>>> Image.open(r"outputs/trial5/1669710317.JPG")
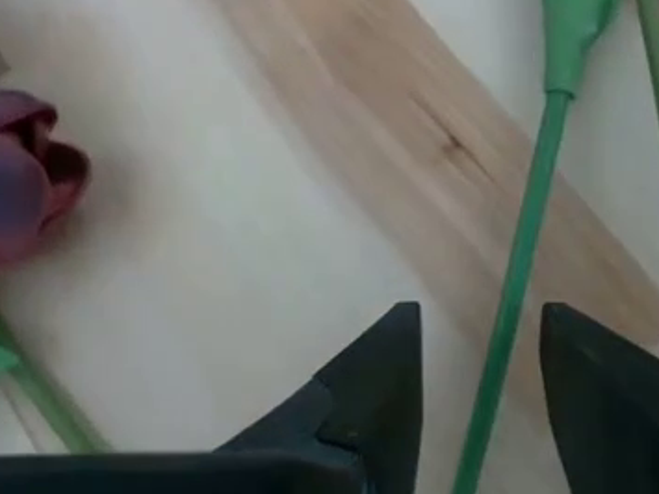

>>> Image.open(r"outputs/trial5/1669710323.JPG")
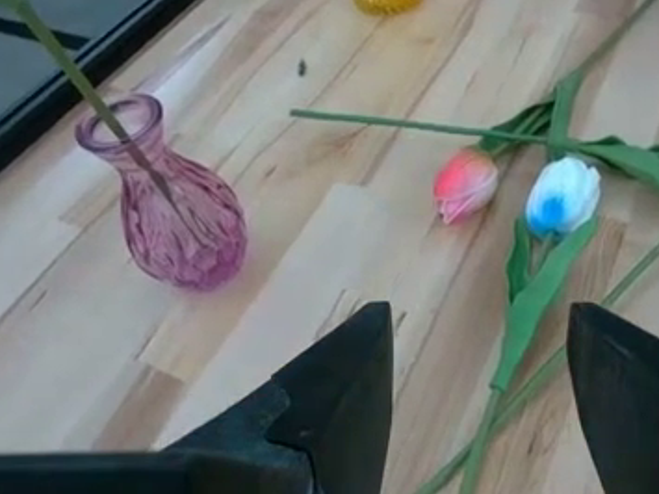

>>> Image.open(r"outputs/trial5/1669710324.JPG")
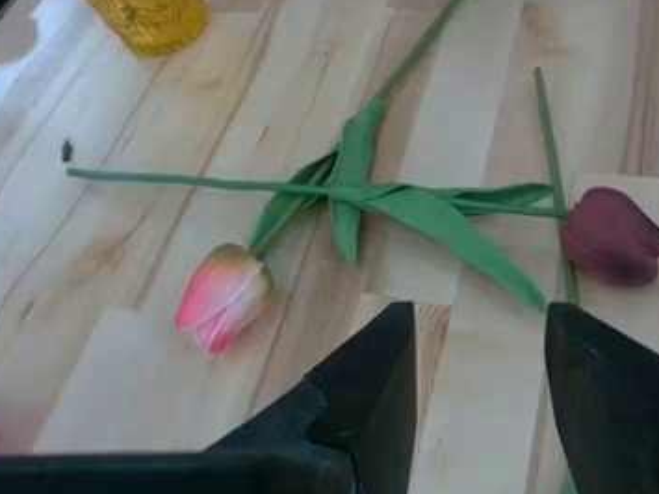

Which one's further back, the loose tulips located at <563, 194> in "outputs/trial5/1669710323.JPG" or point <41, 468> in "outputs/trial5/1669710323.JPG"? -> My answer is the loose tulips located at <563, 194> in "outputs/trial5/1669710323.JPG".
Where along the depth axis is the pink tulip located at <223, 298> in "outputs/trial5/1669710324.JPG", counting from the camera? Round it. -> Estimated at 11 inches.
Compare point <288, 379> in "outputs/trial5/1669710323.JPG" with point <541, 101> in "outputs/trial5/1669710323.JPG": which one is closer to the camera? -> That would be point <288, 379> in "outputs/trial5/1669710323.JPG".
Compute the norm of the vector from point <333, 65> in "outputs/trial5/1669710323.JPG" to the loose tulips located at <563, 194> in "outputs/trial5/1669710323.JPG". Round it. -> It's about 9 inches.
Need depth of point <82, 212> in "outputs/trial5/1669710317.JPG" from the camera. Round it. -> 6 inches.
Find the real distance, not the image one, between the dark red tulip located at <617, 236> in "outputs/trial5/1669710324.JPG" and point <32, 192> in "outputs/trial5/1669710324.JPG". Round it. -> ~13 inches
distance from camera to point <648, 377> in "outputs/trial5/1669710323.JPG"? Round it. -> The camera is 3 inches from point <648, 377> in "outputs/trial5/1669710323.JPG".
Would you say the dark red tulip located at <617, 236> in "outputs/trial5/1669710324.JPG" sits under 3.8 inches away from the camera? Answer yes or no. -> No
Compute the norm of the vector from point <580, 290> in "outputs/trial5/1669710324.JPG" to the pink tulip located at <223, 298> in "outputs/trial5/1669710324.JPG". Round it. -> Approximately 6 inches.
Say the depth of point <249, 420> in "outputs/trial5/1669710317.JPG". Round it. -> That's 5 inches.
